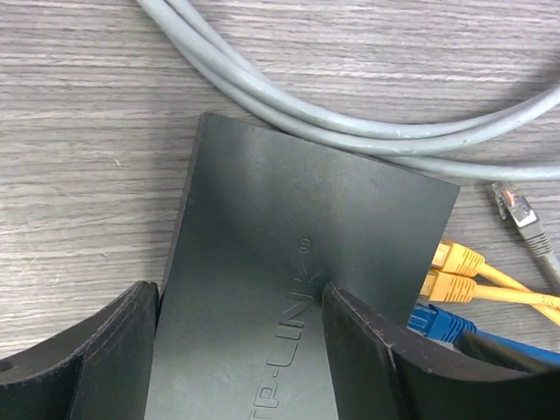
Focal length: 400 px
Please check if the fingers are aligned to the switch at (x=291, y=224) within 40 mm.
Yes.
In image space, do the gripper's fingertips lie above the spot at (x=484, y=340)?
Yes.
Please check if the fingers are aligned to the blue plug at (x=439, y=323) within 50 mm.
No.
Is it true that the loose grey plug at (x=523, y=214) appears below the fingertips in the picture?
No.
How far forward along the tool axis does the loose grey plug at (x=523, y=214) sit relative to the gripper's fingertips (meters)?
Approx. 0.038 m.
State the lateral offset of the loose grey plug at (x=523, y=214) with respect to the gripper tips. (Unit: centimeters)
12.2 cm to the right, roughly.
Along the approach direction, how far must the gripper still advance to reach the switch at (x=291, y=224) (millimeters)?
Approx. 13 mm.
